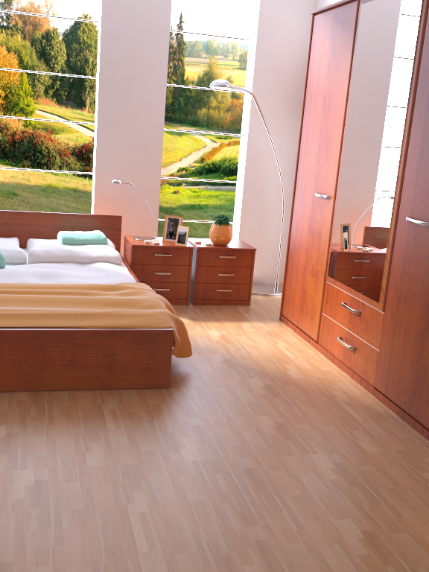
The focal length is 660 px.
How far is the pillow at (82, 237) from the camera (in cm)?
465.6
